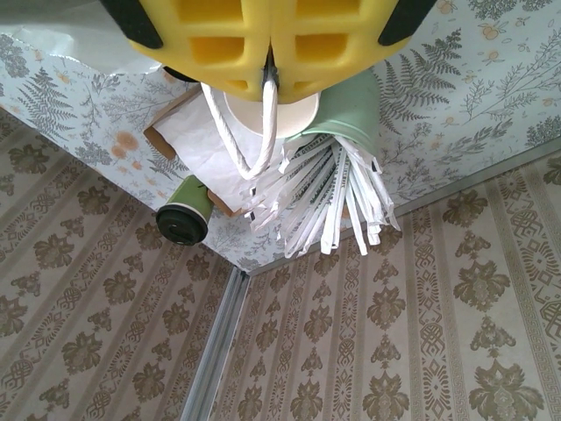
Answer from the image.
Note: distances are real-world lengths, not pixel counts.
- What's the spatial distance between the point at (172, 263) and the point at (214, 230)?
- As the crow flies, the point at (172, 263) to the point at (214, 230) is 0.146 meters.
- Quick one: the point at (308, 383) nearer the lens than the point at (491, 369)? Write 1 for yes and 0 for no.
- 0
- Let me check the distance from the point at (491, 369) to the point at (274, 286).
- The estimated distance from the point at (274, 286) to the point at (491, 369) is 0.487 meters.
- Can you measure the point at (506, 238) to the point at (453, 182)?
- Measured in 3D, the distance from the point at (506, 238) to the point at (453, 182) is 0.118 meters.
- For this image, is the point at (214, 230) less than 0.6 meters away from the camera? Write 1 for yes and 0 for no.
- 0
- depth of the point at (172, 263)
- The z-distance from the camera to the point at (172, 263) is 0.804 meters.
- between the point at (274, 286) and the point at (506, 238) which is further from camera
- Comparing how far the point at (274, 286) and the point at (506, 238) are from the camera, the farther is the point at (274, 286).
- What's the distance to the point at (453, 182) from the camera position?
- The point at (453, 182) has a depth from the camera of 0.531 meters.
